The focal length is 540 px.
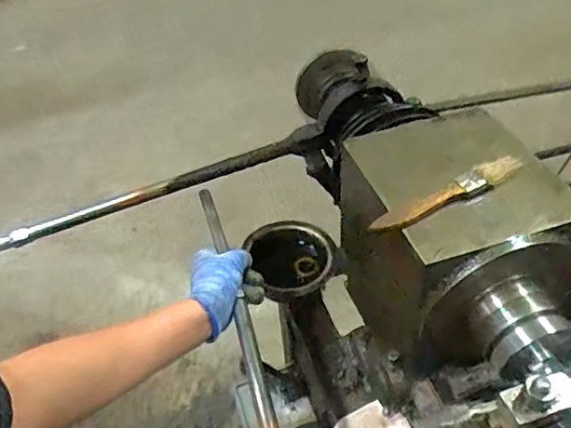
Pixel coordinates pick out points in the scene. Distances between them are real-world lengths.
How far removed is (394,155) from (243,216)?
28.6 cm

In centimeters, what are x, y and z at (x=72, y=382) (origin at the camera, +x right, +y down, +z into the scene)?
(-17.5, 13.9, 44.1)

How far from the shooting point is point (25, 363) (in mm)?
423

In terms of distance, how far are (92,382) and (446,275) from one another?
30.4 centimetres

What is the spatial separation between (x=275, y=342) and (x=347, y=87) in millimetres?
1179

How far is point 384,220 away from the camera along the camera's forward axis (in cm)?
44.0

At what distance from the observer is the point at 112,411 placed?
4.654ft

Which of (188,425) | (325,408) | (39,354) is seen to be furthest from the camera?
(188,425)

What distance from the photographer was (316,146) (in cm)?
67.8

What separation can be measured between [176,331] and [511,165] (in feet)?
1.13

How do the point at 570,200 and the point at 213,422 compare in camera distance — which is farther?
the point at 213,422

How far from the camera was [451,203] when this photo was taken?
0.46 metres

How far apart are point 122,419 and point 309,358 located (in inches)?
35.67

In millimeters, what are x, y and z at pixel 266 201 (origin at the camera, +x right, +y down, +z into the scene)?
(-26, -18, 756)

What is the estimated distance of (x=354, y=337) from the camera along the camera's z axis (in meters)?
0.70

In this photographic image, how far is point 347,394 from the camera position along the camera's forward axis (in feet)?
2.23

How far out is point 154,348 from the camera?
50.2 centimetres

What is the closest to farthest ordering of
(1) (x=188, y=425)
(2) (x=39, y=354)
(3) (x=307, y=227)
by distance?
(2) (x=39, y=354), (3) (x=307, y=227), (1) (x=188, y=425)

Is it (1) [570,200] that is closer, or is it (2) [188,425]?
(1) [570,200]

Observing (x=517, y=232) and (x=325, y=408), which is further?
(x=325, y=408)

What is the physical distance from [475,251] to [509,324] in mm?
66

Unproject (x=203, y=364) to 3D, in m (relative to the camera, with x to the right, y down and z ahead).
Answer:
(-0.226, 0.415, 1.485)

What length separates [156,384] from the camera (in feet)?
4.81
